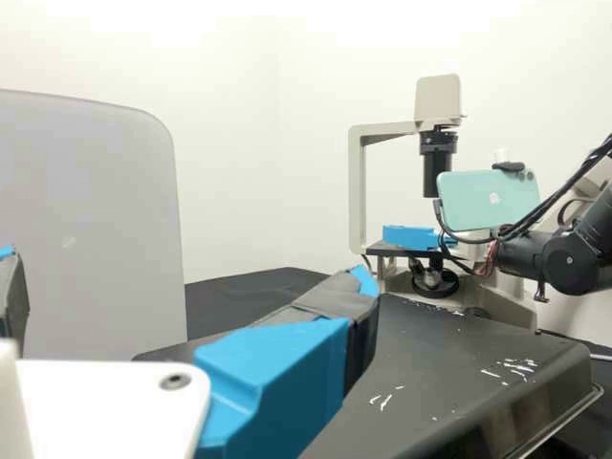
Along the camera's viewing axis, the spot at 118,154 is 42.1 centimetres out.
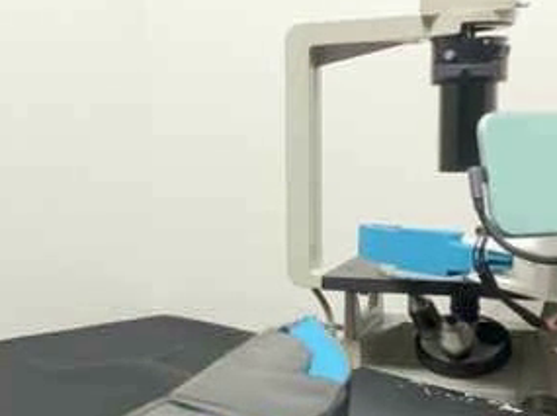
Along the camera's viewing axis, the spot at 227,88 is 125.3 centimetres out.
